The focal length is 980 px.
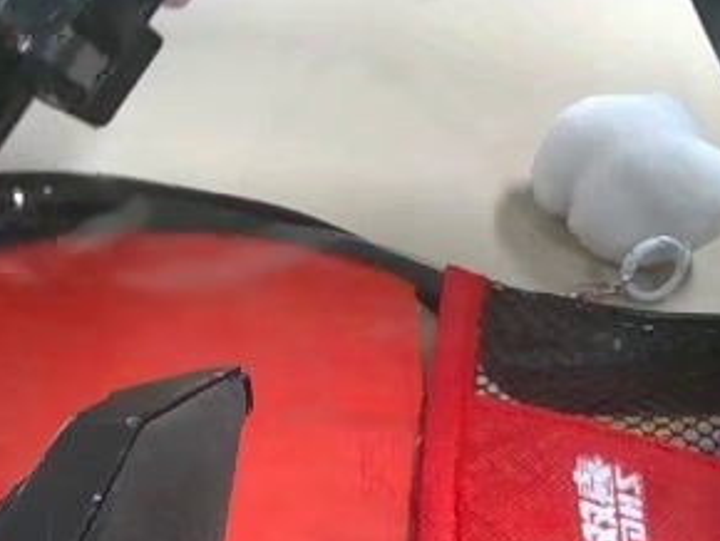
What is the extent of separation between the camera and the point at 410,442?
0.25 m

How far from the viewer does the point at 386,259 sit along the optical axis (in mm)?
303

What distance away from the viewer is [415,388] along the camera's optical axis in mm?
260

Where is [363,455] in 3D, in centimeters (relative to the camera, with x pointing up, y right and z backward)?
(-4.6, 0.1, -24.3)

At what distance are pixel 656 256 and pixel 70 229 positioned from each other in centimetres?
18.3

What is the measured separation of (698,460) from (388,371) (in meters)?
0.09

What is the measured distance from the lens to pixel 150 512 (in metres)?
0.08

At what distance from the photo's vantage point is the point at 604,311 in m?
0.28

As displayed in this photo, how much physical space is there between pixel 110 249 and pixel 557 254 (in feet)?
0.50

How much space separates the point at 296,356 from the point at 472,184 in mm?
141

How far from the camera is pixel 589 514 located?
0.23 meters

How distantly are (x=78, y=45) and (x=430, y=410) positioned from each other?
0.401 feet

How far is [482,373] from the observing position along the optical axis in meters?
0.26

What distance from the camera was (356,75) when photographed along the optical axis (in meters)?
0.45

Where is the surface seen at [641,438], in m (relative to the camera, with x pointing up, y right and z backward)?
(-0.044, 0.073, -0.248)

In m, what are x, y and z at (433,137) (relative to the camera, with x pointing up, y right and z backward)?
(0.055, 0.031, -0.409)

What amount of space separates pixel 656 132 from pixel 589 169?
0.085 feet

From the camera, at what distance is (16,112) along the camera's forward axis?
0.26 metres
